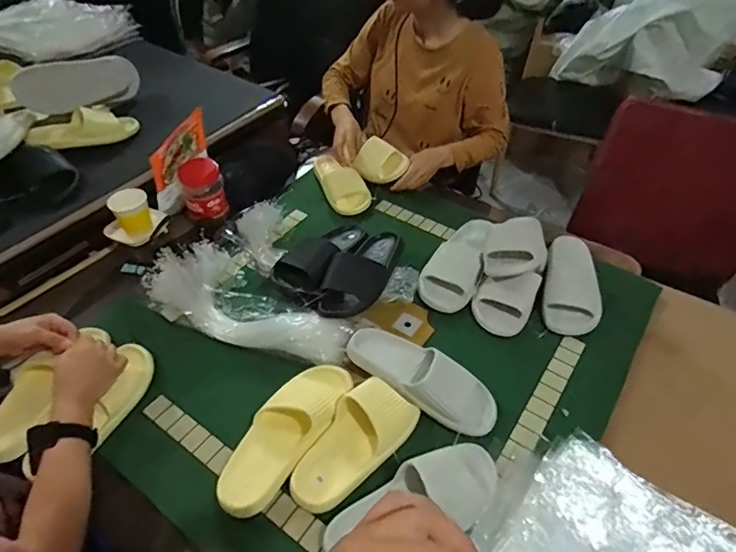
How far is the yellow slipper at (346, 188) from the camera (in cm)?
124.5
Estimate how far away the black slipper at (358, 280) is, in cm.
97.7
